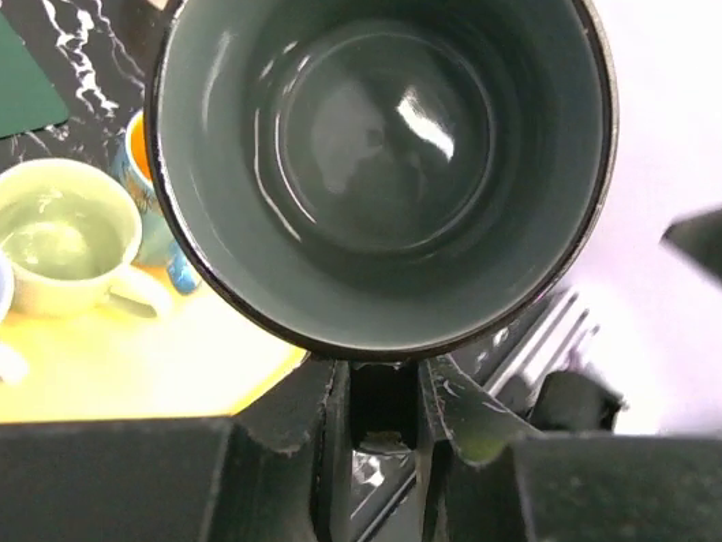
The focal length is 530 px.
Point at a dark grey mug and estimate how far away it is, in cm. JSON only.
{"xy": [382, 113], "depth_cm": 13.3}
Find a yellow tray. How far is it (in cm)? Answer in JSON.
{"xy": [107, 363], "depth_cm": 39.3}
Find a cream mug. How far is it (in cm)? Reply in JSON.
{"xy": [60, 217], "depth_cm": 38.4}
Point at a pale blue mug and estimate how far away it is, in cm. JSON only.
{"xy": [157, 251], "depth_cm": 40.8}
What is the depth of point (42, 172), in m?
0.339
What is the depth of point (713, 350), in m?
0.730
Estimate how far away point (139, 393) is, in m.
0.399
